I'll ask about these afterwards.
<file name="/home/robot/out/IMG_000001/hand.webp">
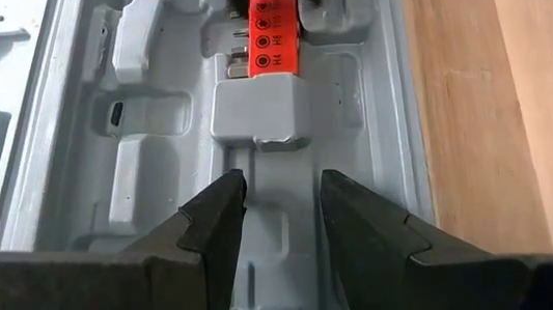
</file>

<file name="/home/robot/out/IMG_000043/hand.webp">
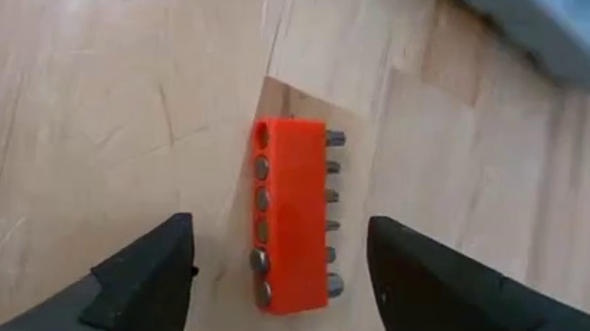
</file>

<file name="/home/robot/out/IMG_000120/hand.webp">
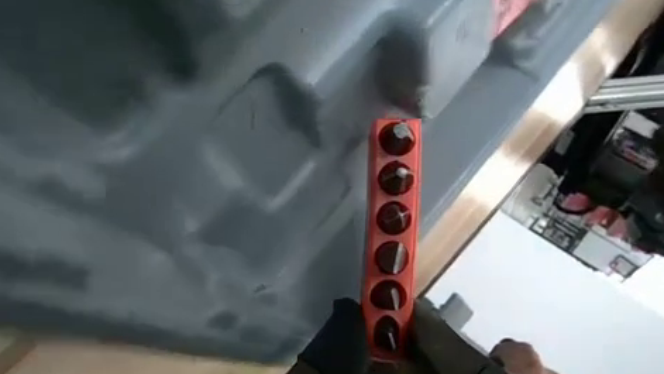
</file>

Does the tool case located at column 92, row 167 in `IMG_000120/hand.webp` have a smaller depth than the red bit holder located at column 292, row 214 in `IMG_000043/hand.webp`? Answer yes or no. Yes
